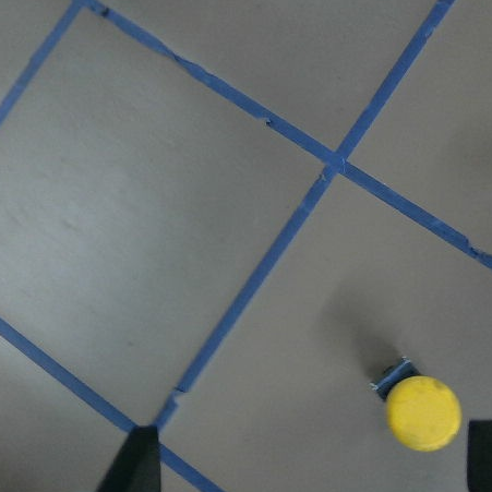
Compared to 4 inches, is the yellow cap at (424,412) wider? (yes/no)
No

